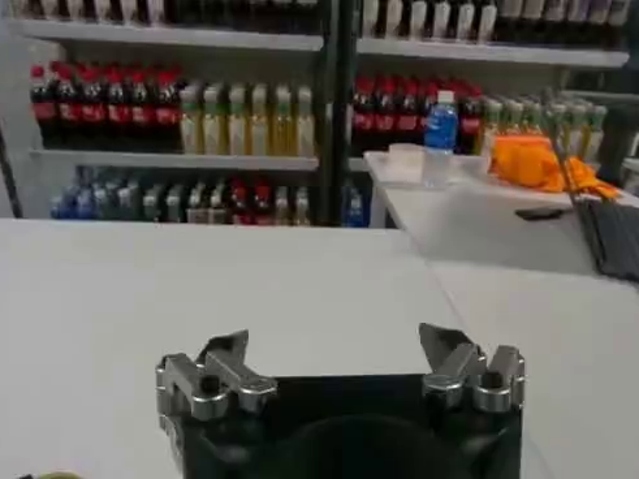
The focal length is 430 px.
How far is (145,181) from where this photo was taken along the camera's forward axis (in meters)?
1.56

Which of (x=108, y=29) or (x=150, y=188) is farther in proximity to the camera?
(x=150, y=188)

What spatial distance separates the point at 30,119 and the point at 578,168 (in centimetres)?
156.3

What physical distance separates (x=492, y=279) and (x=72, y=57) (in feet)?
5.33

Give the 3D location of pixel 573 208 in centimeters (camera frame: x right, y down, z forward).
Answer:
(51.6, -6.2, 86.3)

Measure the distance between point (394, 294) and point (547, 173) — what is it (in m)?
0.65

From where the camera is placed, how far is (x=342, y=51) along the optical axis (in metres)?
1.19

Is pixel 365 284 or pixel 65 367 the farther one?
pixel 365 284

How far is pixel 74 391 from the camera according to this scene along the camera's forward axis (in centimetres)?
36.4

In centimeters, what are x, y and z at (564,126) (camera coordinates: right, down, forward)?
(83.4, -38.3, 145.2)

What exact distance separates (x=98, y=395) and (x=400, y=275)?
376 millimetres

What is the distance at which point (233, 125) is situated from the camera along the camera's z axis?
1.36 meters

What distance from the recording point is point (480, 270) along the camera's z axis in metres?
0.61

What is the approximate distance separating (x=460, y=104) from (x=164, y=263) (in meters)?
1.16

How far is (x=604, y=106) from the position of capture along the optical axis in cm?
145.3

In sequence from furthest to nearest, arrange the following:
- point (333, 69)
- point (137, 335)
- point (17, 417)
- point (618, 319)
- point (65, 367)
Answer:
point (333, 69)
point (618, 319)
point (137, 335)
point (65, 367)
point (17, 417)

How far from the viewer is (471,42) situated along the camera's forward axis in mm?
1353

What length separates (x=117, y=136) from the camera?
137.5cm

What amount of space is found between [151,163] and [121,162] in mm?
93

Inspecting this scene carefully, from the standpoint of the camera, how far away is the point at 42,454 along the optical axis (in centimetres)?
30.8

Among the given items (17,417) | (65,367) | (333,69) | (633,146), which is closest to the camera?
(17,417)

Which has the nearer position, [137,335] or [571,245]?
[137,335]

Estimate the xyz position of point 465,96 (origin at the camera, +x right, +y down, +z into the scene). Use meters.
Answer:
(0.479, -0.466, 1.411)
